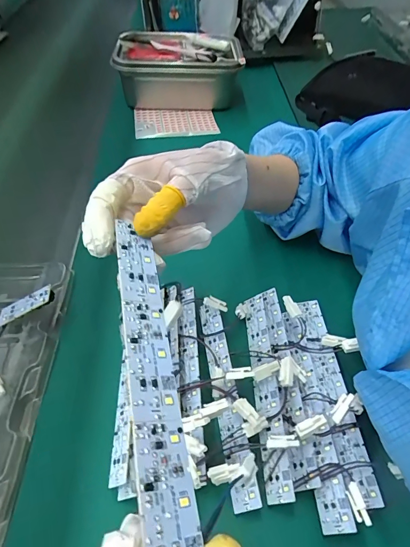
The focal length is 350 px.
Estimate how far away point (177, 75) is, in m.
0.65
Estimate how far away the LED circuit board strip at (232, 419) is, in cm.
32.2
